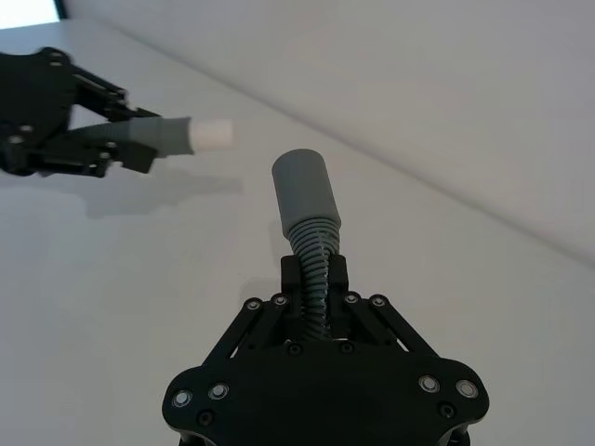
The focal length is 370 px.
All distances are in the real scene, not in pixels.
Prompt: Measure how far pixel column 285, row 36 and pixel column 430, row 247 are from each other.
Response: approx 31.1 cm

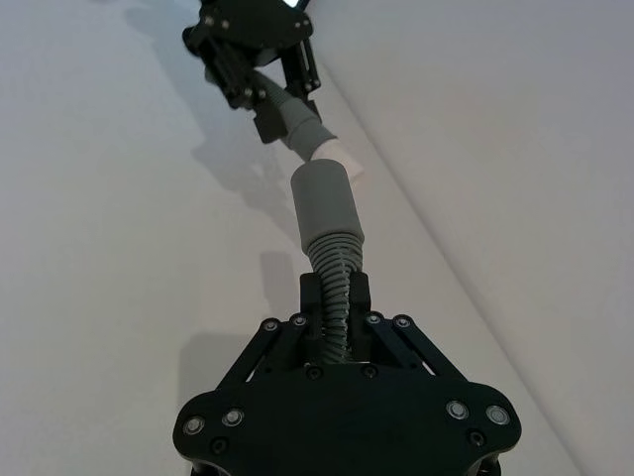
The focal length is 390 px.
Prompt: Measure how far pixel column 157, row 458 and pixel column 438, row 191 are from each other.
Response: approx 46.8 cm

